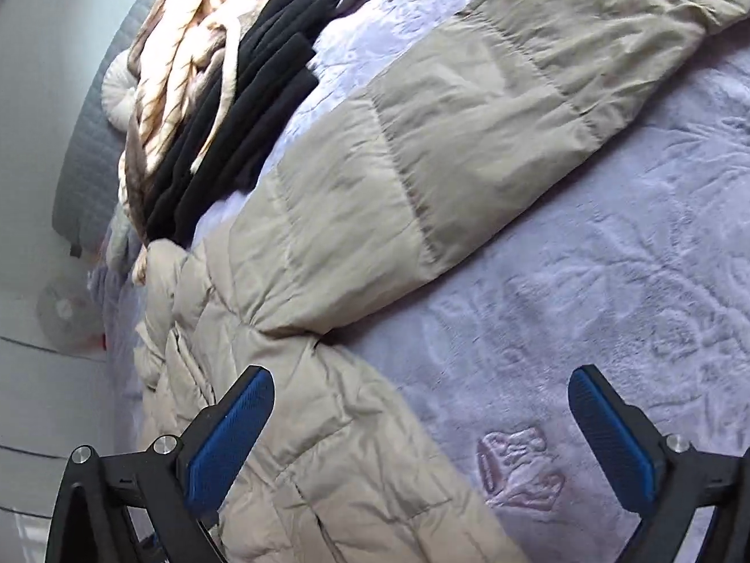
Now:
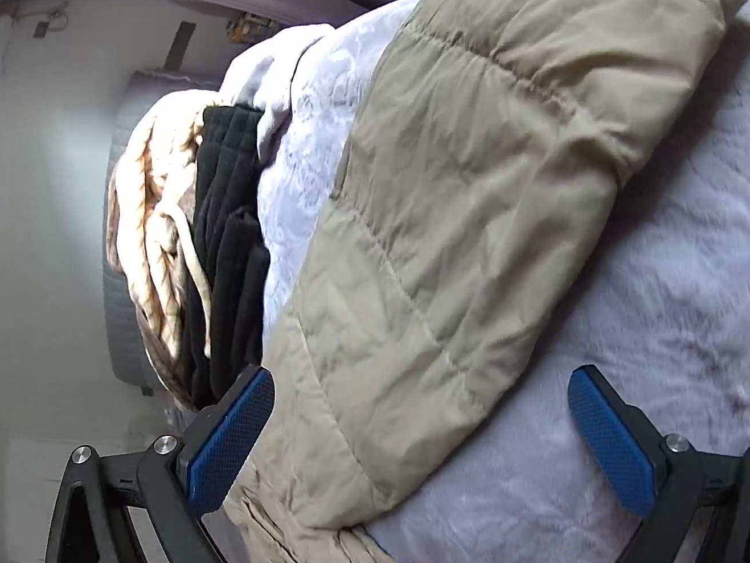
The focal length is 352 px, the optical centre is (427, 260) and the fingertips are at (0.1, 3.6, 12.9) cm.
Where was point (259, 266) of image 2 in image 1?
[301, 88]
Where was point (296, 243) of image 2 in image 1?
[376, 58]
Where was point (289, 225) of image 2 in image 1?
[369, 47]
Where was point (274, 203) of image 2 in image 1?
[349, 36]
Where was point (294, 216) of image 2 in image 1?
[381, 39]
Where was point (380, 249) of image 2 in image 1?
[510, 44]
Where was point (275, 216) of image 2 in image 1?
[348, 44]
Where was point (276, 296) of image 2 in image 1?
[319, 107]
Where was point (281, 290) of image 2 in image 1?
[332, 99]
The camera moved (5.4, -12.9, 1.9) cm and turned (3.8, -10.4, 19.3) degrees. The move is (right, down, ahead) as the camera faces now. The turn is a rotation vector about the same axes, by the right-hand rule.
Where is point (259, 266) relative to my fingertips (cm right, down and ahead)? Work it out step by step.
In image 1: (301, 88)
Lens distortion: too large to triangulate
Estimated depth ≈ 33.1 cm
Right of the camera ≈ -17.2 cm
Down from the camera ≈ 0.6 cm
From the fingertips = (right, down, depth) - fingertips = (-17.2, 0.6, 33.1) - (0.1, 3.6, 12.9) = (-17.3, -3.0, 20.2) cm
Between the fingers? no
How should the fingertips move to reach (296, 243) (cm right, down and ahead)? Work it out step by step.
In image 1: (376, 58)
Lens distortion: too large to triangulate
Estimated depth ≈ 28.9 cm
Right of the camera ≈ -11.3 cm
Down from the camera ≈ -1.5 cm
From the fingertips = (right, down, depth) - fingertips = (-11.3, -1.5, 28.9) - (0.1, 3.6, 12.9) = (-11.4, -5.1, 16.0) cm
Between the fingers? no
